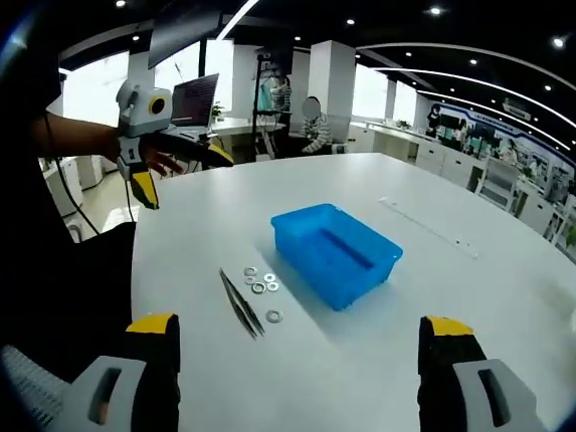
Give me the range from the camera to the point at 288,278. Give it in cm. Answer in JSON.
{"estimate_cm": 28.5}
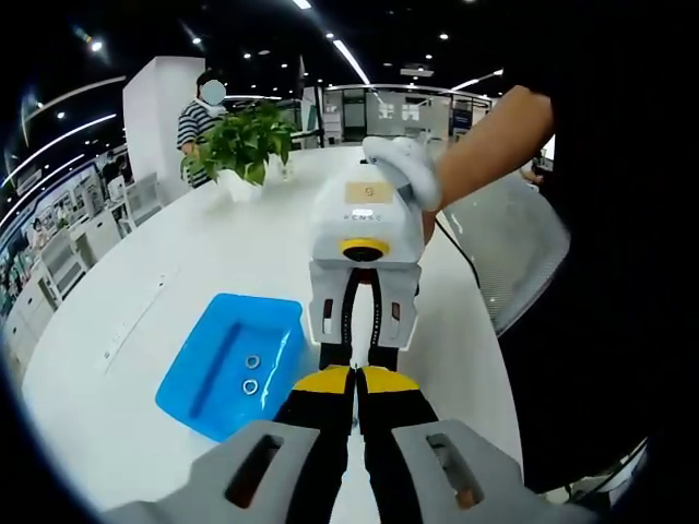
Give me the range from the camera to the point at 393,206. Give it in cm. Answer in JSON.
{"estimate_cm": 11.6}
